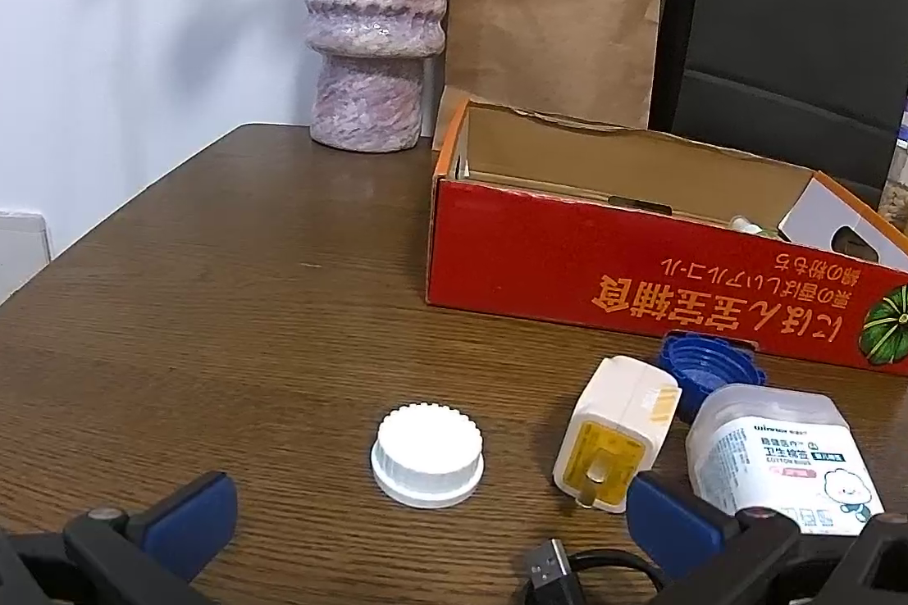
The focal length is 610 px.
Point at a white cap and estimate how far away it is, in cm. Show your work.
Location: (426, 454)
Endpoints: (371, 455), (483, 455)
Size in the image = 483 - 371 = 112 px
True size ≈ 3.9 cm
Distance = focal length * true size / size in the image = 610 * 3.9 / 112 = 21.2 cm
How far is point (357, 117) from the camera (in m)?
0.54
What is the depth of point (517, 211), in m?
0.29
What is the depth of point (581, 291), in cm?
30.8
